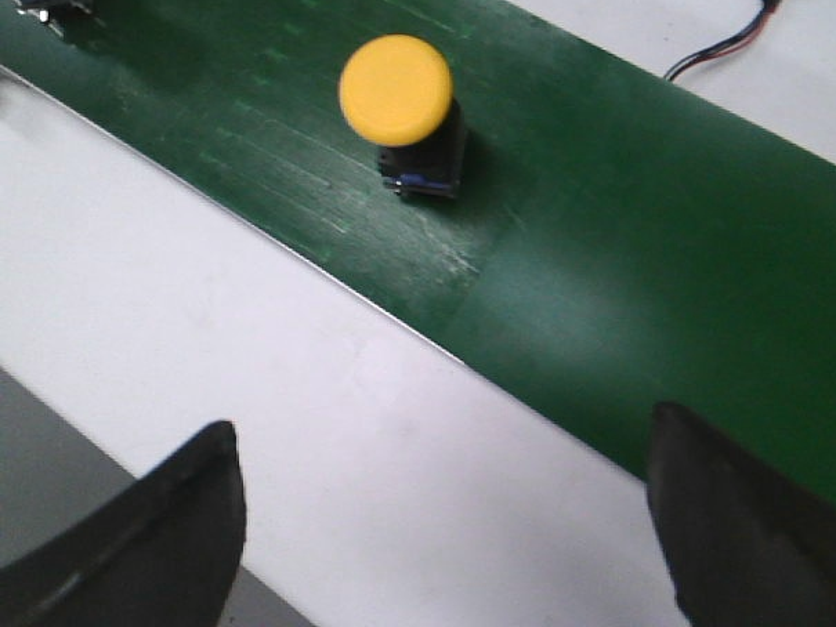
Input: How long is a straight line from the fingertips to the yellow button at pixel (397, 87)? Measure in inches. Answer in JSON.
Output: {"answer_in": 5.5}
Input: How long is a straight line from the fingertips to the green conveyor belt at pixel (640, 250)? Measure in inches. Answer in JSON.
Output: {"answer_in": 7.3}
